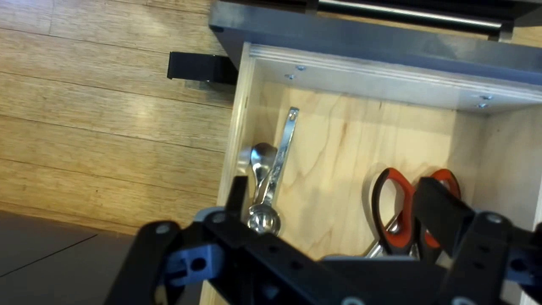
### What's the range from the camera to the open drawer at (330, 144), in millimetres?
343 mm

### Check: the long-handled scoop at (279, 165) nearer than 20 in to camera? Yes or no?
yes

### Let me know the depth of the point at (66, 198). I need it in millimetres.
1087 mm

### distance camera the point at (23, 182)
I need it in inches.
43.0 in

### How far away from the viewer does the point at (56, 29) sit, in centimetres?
111.0 cm

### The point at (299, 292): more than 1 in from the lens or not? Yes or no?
yes

